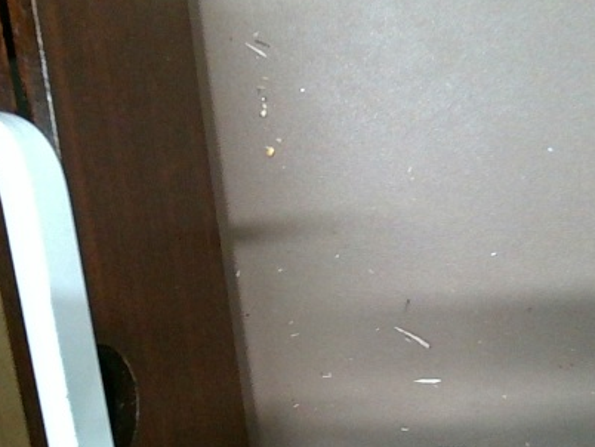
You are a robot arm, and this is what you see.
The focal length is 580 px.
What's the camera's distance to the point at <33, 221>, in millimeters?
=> I'd say 112 millimeters.
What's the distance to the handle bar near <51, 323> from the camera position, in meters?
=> Its depth is about 0.112 meters.
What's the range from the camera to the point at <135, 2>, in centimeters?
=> Looks like 21.4 centimeters.
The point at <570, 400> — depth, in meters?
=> About 0.234 meters.
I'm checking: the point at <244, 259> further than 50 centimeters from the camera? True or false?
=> false
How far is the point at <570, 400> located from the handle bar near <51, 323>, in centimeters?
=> Just about 21.0 centimeters.
